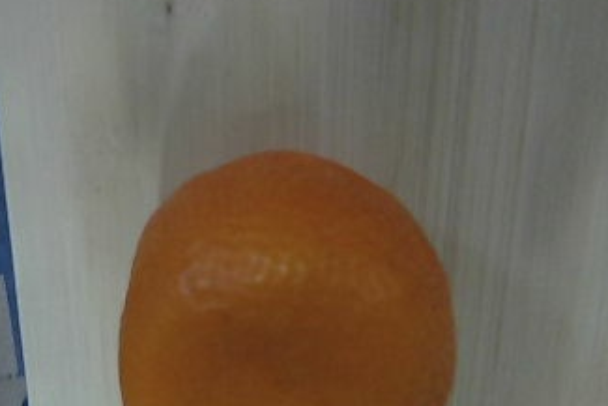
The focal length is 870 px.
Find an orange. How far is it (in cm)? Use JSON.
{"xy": [289, 315], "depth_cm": 14.8}
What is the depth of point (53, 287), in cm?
21.0
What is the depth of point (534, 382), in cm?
21.6
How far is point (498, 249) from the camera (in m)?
0.20
